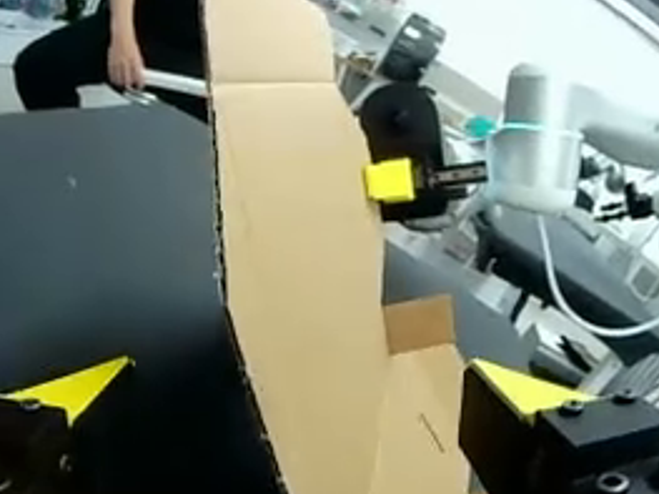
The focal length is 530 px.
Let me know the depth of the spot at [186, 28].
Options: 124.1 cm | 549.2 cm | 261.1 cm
124.1 cm
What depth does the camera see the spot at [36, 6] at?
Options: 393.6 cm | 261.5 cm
261.5 cm
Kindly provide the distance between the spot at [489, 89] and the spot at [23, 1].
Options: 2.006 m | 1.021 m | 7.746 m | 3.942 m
3.942 m
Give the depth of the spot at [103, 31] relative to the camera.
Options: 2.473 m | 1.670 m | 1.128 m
1.128 m
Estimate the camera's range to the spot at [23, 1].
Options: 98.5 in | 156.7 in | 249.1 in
98.5 in
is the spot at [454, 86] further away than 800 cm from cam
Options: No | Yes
No
